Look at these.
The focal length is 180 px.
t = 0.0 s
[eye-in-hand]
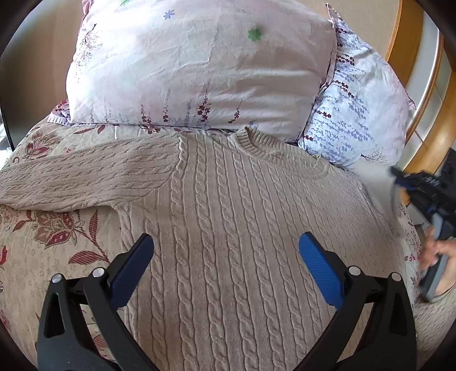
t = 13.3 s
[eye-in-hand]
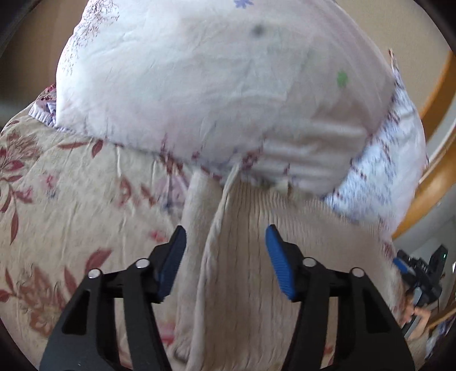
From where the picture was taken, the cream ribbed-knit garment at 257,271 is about 17.1 centimeters away.
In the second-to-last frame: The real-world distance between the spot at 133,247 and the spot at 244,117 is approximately 27.1 centimeters.
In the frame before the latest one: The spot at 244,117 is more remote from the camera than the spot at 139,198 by 11.7 centimeters.
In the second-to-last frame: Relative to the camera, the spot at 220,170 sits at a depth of 25.0 centimeters.
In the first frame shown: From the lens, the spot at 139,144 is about 23.2 centimeters away.
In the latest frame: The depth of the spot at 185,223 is 16.7 centimeters.
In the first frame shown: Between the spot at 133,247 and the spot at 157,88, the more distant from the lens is the spot at 157,88.
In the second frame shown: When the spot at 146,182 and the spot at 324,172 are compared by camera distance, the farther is the spot at 324,172.
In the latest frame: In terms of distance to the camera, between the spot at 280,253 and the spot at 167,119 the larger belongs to the spot at 167,119.
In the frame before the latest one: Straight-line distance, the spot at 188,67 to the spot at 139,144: 13.5 centimeters.
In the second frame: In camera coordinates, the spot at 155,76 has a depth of 12.6 centimeters.
